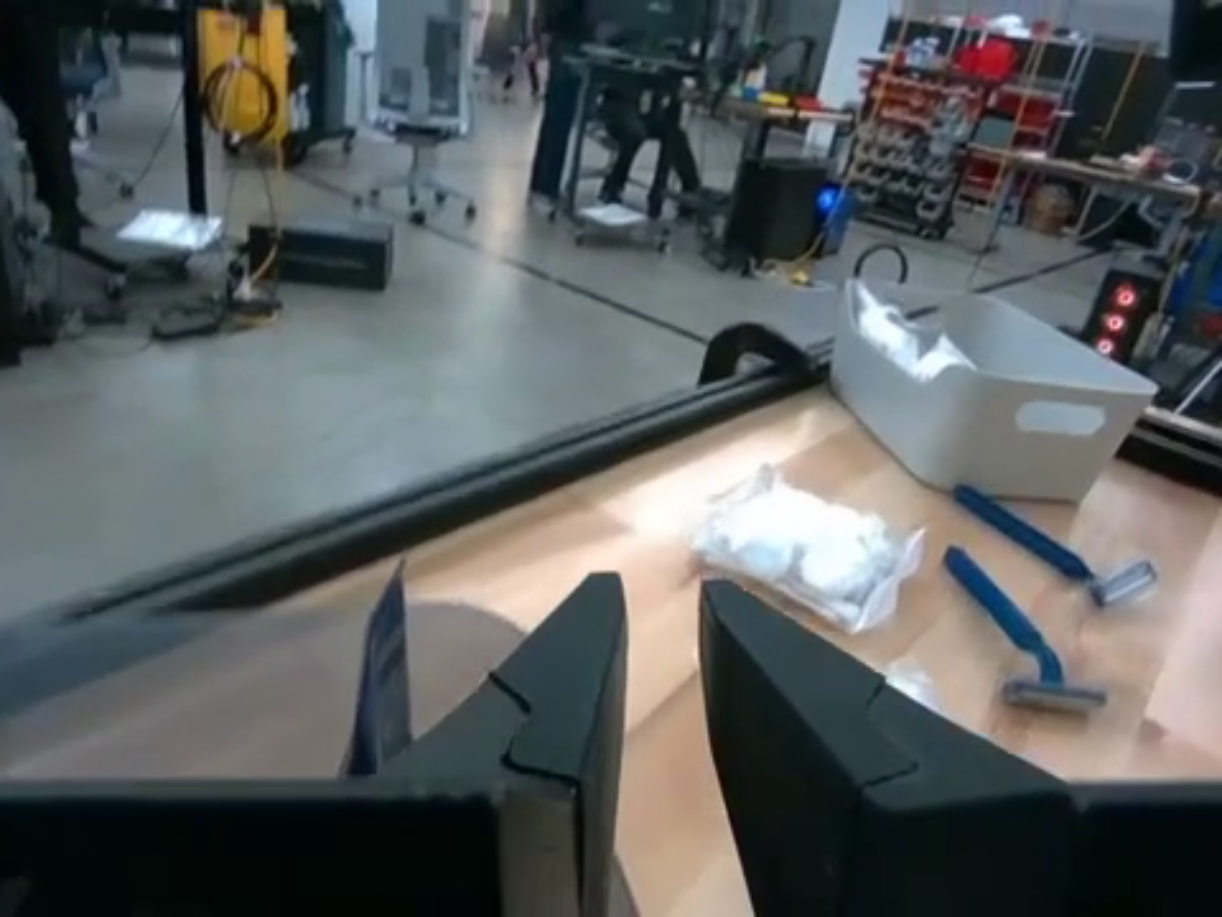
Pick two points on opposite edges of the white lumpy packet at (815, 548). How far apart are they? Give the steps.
Real size ≈ 9.5 cm
Endpoints: (717, 502), (897, 586)
Size in pixels = √((897 − 717)² + (586 − 502)²) = 199 px
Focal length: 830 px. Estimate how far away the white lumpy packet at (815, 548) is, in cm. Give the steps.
Depth = focal length × real size ÷ size in pixels = 830 × 9.5 ÷ 199 = 39.6 cm
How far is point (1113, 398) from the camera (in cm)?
48.2
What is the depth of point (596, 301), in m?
3.609
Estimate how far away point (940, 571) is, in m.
0.423
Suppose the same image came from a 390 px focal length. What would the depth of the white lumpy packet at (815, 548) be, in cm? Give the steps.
Depth = focal length × real size ÷ size in pixels = 390 × 9.5 ÷ 199 = 18.6 cm
